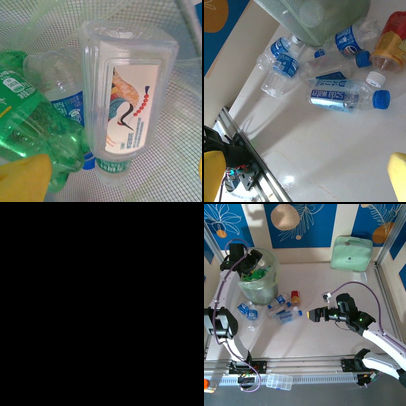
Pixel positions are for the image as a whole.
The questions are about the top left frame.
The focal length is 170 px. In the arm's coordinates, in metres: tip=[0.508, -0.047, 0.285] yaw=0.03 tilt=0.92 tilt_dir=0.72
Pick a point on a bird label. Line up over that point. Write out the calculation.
Bird label: pixel (125, 105)
Spot straight below the gripper: (69, 146)
Gap right in the image ≈ 0.011 m
Gap up in the image ≈ 0.033 m
Image right, in the arm's axes = (cos(yaw), sin(yaw)) = (cos(0.03), sin(0.03)) = (1.000, 0.030)
Image up, in the arm's axes = (-sin(yaw), cos(yaw)) = (-0.030, 1.000)
Move = gap right × image right + gap up × image up = 0.011 × (1.000, 0.030) + 0.033 × (-0.030, 1.000) = (0.010, 0.033) m
New position = tip + move = (0.508, -0.047) + (0.010, 0.033) = (0.518, -0.014) m
Length of the move = √(0.010² + 0.033²) = 0.034 m
Lined up to begin with (within 0.02 m)? 0.034 ≥ 0.02, so no
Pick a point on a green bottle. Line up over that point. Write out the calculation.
Green bottle: pixel (25, 122)
Spot straight below the gripper: (69, 146)
Gap right in the image ≈ -0.032 m
Gap up in the image ≈ 0.022 m
Image right, in the arm's axes = (cos(yaw), sin(yaw)) = (cos(0.03), sin(0.03)) = (1.000, 0.030)
Image up, in the arm's axes = (-sin(yaw), cos(yaw)) = (-0.030, 1.000)
Move = gap right × image right + gap up × image up = -0.032 × (1.000, 0.030) + 0.022 × (-0.030, 1.000) = (-0.033, 0.021) m
New position = tip + move = (0.508, -0.047) + (-0.033, 0.021) = (0.475, -0.026) m
Length of the move = √((-0.033)² + 0.021²) = 0.039 m
Lined up to begin with (within 0.02 m)? 0.039 ≥ 0.02, so no
